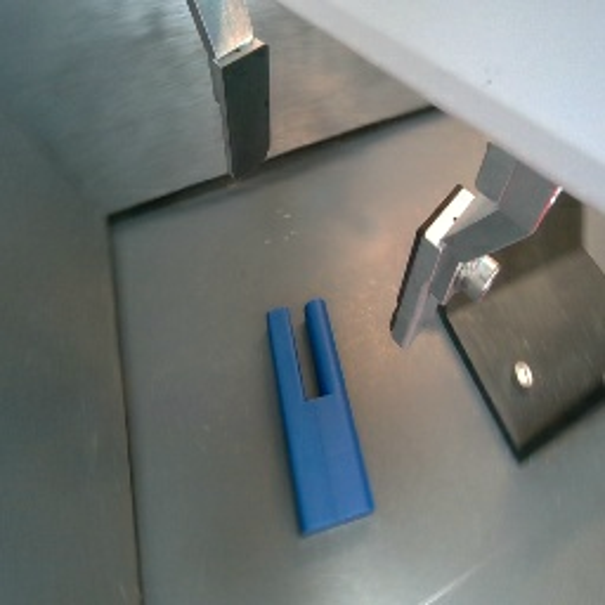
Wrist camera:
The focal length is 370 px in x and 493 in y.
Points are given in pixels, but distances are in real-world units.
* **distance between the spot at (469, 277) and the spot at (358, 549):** 0.13 metres
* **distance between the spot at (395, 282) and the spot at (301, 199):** 0.09 metres
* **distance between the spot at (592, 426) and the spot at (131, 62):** 0.35 metres
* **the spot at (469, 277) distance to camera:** 0.10 metres
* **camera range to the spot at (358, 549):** 0.19 metres
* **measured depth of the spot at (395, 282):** 0.26 metres
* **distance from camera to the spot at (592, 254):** 0.27 metres
